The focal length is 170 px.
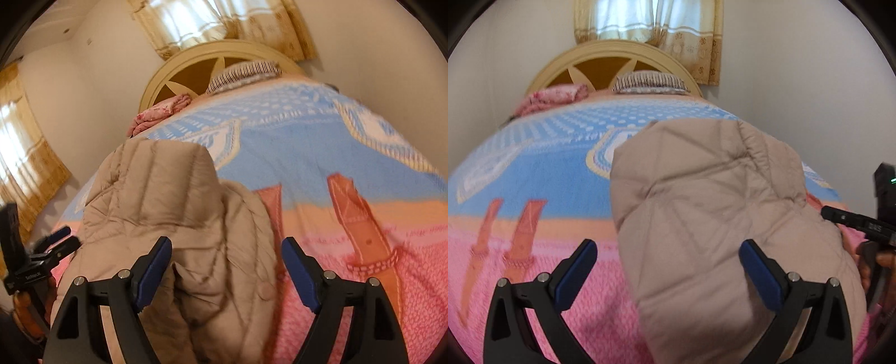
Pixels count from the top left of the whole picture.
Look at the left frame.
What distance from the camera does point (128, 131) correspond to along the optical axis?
4.305ft

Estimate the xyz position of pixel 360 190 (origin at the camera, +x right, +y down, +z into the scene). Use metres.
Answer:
(0.178, -0.003, 0.177)

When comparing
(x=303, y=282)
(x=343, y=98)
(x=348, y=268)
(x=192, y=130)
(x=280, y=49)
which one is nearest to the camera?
(x=303, y=282)

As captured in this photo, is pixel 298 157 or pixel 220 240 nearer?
pixel 220 240

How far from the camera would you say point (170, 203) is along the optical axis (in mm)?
151

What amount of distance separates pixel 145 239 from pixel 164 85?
1856 mm

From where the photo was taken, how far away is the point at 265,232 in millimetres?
155

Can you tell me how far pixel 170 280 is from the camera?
10.0cm

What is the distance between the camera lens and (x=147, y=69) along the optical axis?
139.0 centimetres

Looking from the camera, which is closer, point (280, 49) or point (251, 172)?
point (251, 172)

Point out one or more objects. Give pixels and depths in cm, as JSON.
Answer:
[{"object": "jacket", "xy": [173, 202], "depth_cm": 15.2}, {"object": "bedspread", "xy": [322, 156], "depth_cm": 24.9}]

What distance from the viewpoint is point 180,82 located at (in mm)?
1431

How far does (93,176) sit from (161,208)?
1.169 metres

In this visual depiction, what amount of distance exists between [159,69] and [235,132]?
160.7cm

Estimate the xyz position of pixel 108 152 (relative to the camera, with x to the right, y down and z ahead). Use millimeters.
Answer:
(-1584, -543, 1866)

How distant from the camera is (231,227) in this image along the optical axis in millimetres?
159

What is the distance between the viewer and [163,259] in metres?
0.094

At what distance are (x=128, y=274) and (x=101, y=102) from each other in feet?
8.645
